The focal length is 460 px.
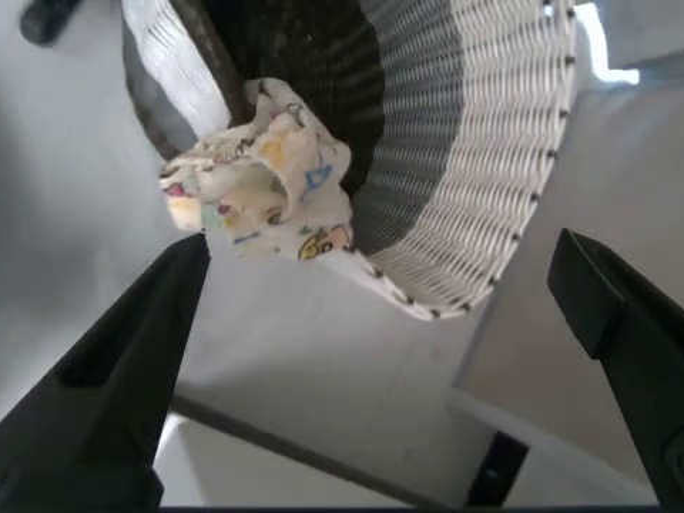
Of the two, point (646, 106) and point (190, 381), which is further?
point (646, 106)

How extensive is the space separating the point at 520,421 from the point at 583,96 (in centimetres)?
78.9

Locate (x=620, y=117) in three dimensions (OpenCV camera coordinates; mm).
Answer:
(635, -318, 1040)

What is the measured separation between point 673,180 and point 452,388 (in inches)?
24.42

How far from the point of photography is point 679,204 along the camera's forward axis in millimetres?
864

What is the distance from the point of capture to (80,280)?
2.179 ft

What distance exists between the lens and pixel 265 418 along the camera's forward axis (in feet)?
2.75

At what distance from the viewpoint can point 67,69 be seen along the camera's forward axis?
61.3 centimetres

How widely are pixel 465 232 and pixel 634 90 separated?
2.903 ft

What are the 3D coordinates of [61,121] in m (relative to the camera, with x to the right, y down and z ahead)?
(-0.381, -0.183, 0.621)

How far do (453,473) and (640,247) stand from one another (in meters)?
0.65

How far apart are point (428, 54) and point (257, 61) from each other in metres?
0.26

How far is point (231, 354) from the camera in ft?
2.58

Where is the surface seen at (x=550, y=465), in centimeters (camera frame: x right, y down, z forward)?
(43.0, 43.2, 94.3)

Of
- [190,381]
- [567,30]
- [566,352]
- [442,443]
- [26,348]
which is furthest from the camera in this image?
[442,443]

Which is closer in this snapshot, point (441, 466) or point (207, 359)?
point (207, 359)

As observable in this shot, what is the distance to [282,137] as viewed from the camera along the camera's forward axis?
0.22 metres

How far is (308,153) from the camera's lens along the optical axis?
0.758 ft

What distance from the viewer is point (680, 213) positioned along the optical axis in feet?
2.81

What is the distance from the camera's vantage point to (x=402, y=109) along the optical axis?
2.014 feet

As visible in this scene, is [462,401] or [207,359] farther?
[462,401]

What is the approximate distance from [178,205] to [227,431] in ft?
2.02

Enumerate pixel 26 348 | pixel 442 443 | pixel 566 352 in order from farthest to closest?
pixel 442 443 → pixel 566 352 → pixel 26 348
